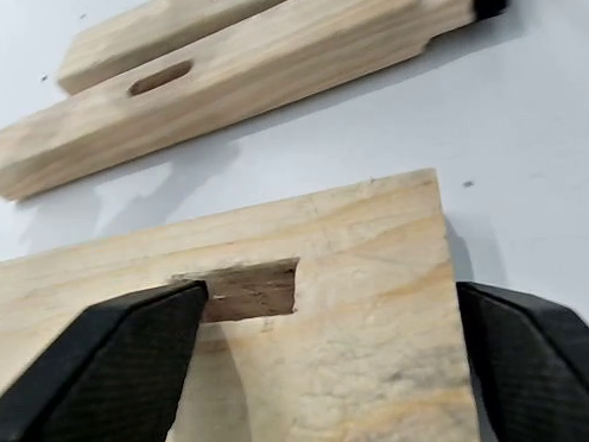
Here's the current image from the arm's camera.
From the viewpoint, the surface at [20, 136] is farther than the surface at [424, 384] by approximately 0.125m.
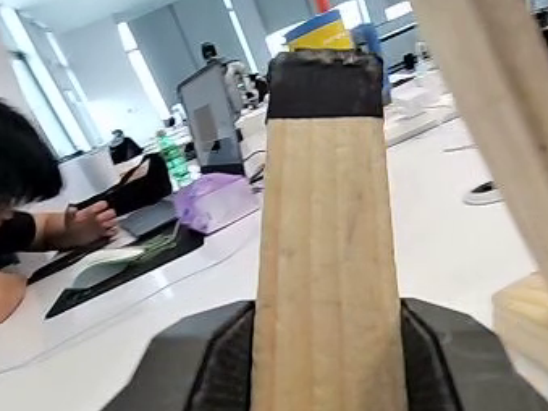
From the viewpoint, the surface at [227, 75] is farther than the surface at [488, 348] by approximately 0.971m.
